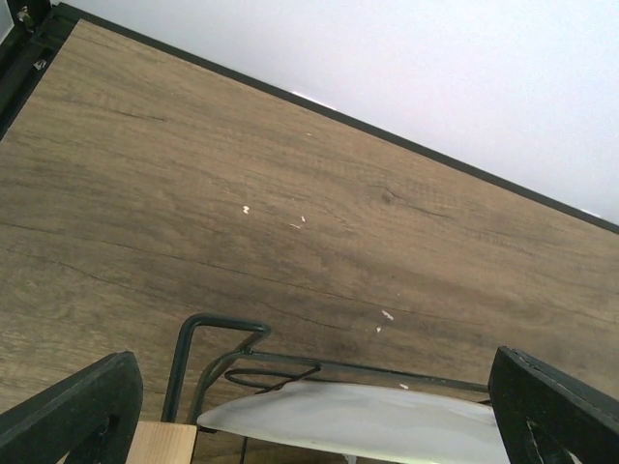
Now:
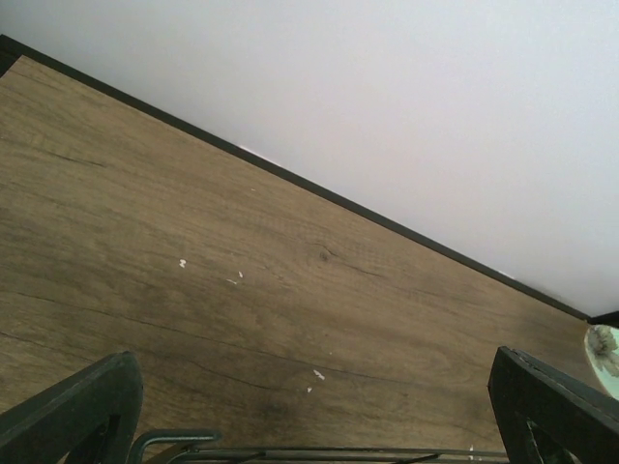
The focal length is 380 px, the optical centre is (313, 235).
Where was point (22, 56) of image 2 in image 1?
[80, 20]
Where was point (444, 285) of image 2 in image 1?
[518, 225]
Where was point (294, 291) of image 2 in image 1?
[357, 234]
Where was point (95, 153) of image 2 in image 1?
[155, 108]
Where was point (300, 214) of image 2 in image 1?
[359, 156]
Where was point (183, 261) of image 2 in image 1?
[246, 207]
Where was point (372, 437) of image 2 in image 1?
[445, 376]
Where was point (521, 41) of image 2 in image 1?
out of view
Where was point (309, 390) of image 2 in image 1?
[378, 329]
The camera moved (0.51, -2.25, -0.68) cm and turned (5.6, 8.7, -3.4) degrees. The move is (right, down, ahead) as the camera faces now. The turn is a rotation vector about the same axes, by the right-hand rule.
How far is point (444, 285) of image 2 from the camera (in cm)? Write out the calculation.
In image 1: (518, 225)
Lens distortion: small
Without the rotation = (518, 225) rotated by (-5.6, -8.7, 3.4) degrees = (448, 271)
Disparity in y = 271 - 285 = -14 px
Pixels from centre = 271 - 235 = 36 px
Depth = (focal length × move down - pixels from centre × move ahead) / disparity = (380 × (-2.25) - 36 × (-0.68)) / (-14) = (-855 - (-24.48)) / (-14) = -830.52 / (-14) = 59.3 cm
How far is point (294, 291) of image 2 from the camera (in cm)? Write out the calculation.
In image 1: (357, 234)
Lens distortion: small
Without the rotation = (357, 234) rotated by (-5.6, -8.7, 3.4) degrees = (298, 272)
Disparity in y = 272 - 291 = -19 px
Pixels from centre = 272 - 235 = 37 px
Depth = (focal length × move down - pixels from centre × move ahead) / disparity = (380 × (-2.25) - 37 × (-0.68)) / (-19) = (-855 - (-25.16)) / (-19) = -829.84 / (-19) = 43.7 cm
